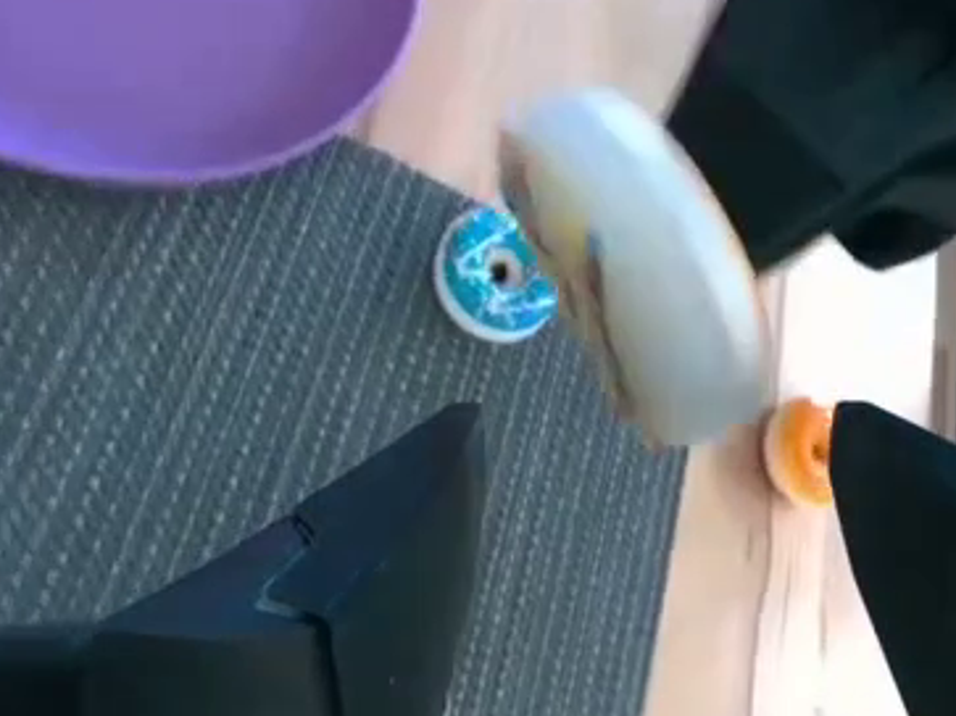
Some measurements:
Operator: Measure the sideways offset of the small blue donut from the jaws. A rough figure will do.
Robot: Approximately 45 mm to the left.
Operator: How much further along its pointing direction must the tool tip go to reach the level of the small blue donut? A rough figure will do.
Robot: The small blue donut is 195 mm ahead.
